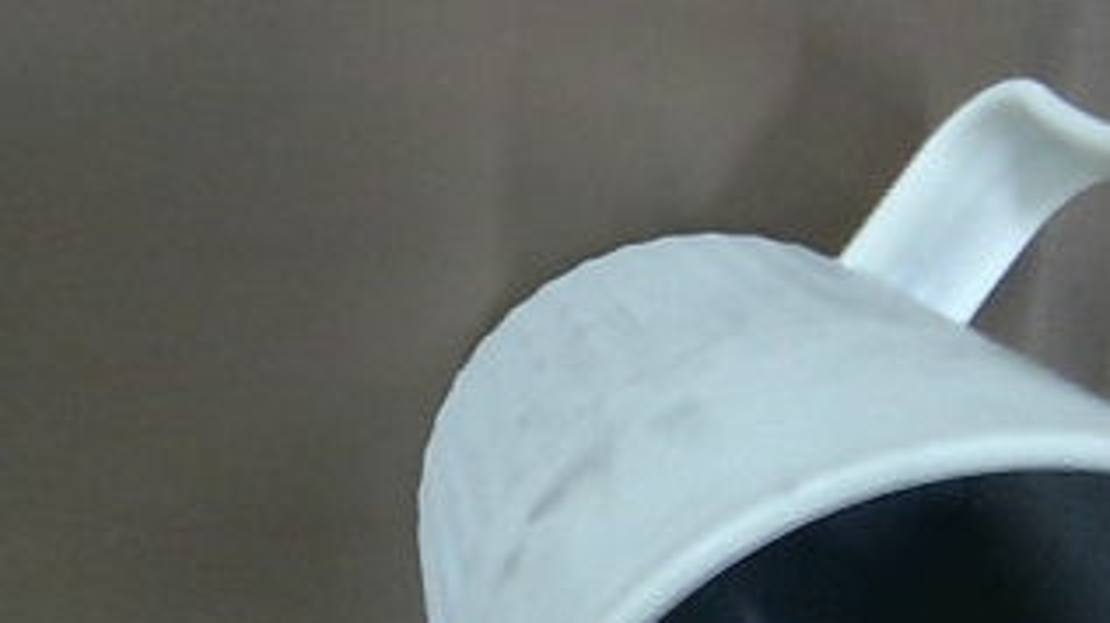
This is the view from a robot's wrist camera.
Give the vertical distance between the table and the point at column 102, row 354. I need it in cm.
approx. 0.0 centimeters
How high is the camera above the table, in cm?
approx. 21.7 centimeters
